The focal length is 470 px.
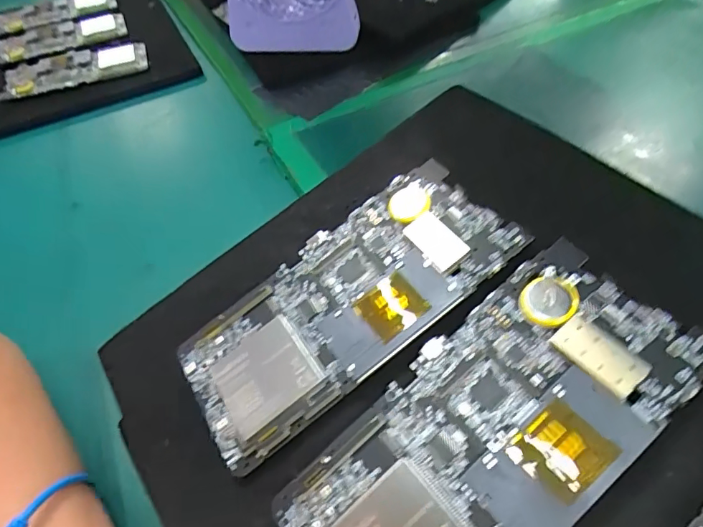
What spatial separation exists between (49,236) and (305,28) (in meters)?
0.388

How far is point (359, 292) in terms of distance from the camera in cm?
20.9

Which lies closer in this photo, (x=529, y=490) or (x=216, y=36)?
(x=529, y=490)

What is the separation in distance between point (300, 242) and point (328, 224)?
0.056ft

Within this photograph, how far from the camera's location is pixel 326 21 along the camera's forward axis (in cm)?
44.3

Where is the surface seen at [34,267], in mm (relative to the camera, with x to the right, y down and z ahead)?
(-388, 6, 578)

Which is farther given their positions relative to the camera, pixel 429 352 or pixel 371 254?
pixel 371 254

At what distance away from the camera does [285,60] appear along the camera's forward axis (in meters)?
0.451

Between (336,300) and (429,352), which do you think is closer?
(429,352)

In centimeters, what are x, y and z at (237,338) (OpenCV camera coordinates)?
(-5.3, 3.5, 21.7)

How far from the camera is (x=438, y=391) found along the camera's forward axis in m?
0.178

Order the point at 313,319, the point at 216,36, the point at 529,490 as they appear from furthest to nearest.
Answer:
the point at 216,36
the point at 313,319
the point at 529,490

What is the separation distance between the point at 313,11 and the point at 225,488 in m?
0.389

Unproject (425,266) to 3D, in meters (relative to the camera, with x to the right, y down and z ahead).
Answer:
(0.032, 0.001, 0.202)

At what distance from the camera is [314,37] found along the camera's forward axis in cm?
47.1

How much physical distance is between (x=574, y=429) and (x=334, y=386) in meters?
0.089

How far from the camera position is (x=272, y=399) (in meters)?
0.194

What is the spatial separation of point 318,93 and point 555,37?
0.226 m

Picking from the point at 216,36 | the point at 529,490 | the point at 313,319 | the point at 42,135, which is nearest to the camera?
the point at 529,490

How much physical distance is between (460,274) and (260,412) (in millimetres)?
101

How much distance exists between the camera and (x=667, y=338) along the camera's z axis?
16.2 centimetres

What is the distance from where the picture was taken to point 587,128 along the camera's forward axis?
580mm

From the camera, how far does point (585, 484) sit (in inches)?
5.85
